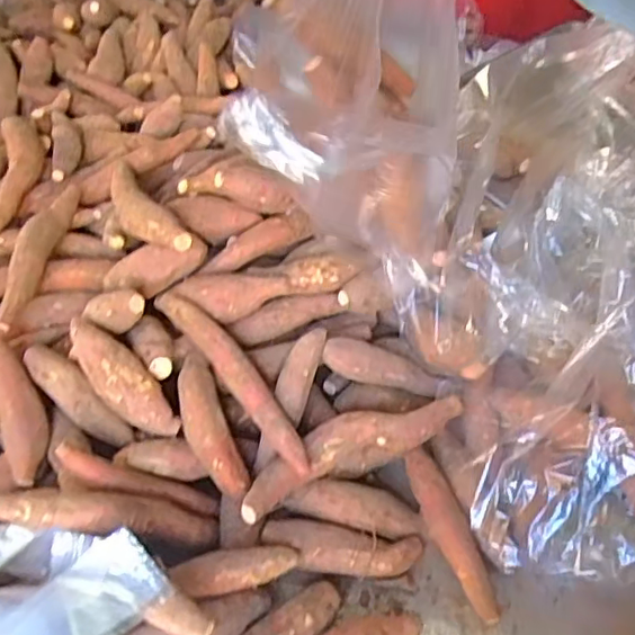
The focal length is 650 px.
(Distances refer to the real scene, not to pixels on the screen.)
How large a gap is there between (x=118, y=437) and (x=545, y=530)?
1.104 ft

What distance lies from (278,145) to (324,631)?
0.334m

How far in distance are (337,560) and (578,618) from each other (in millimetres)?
179

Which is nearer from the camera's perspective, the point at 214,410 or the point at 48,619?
the point at 48,619

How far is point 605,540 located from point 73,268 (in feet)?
1.668

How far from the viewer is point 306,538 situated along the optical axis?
1.629ft

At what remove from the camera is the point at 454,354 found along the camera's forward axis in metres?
0.554

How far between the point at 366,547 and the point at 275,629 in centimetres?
9.2

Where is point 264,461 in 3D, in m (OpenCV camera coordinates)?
(-0.045, 0.120, 0.543)

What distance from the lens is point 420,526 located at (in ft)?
1.692

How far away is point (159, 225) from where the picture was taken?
1.825ft

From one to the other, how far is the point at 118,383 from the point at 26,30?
2.433 feet

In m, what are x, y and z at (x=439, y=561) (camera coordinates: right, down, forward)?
(0.096, 0.192, 0.513)

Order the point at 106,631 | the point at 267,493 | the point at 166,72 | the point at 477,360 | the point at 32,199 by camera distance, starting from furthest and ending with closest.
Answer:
the point at 166,72
the point at 32,199
the point at 477,360
the point at 267,493
the point at 106,631

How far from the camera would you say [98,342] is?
0.518 meters

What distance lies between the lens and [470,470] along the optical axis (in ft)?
1.730

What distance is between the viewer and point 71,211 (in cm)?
64.5

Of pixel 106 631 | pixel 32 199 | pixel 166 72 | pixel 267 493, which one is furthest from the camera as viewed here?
pixel 166 72

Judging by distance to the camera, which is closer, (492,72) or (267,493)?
(267,493)

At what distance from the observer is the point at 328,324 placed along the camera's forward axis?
2.004 feet

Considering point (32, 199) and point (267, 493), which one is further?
point (32, 199)

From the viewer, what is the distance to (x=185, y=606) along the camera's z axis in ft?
1.334

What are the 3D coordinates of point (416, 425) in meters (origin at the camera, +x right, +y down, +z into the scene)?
(0.080, 0.087, 0.527)
